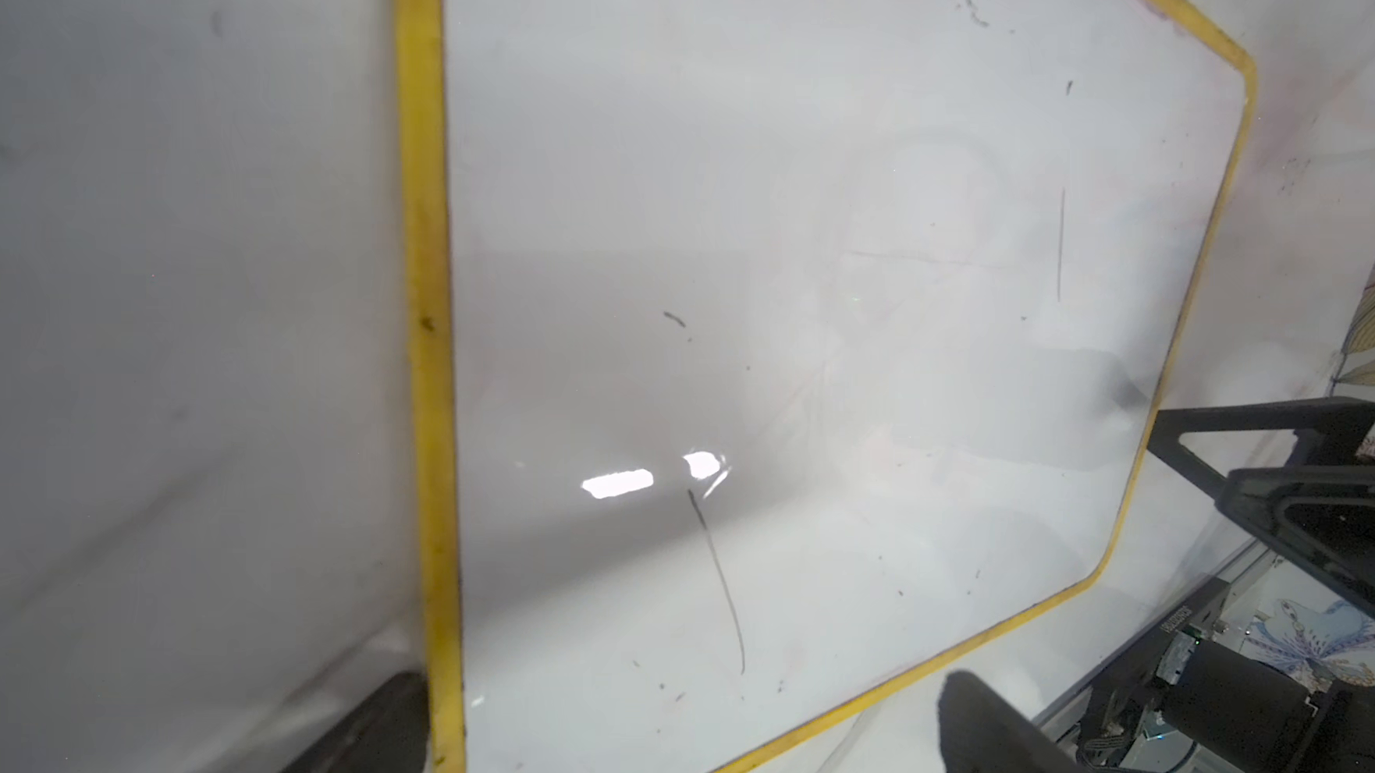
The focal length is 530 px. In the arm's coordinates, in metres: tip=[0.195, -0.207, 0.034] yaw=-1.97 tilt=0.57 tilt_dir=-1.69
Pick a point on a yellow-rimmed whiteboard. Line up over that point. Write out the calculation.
Yellow-rimmed whiteboard: pixel (801, 295)
Where the gripper would land: (630, 619)
Offset right in the picture ≈ 0.043 m
Offset up in the picture ≈ 0.064 m
Picture right, in the arm's axes = (cos(yaw), sin(yaw)) = (cos(-1.97), sin(-1.97)) = (-0.389, -0.921)
Picture up, in the arm's axes = (-sin(yaw), cos(yaw)) = (0.921, -0.389)
Move = offset right × picture right + offset up × picture up = 0.043 × (-0.389, -0.921) + 0.064 × (0.921, -0.389) = (0.042, -0.064) m
New position = tip + move = (0.195, -0.207) + (0.042, -0.064) = (0.237, -0.271) m
Length of the move = √(0.042² + (-0.064)²) = 0.077 m
Lined up already (within 0.02 m)? 0.077 ≥ 0.02, so no
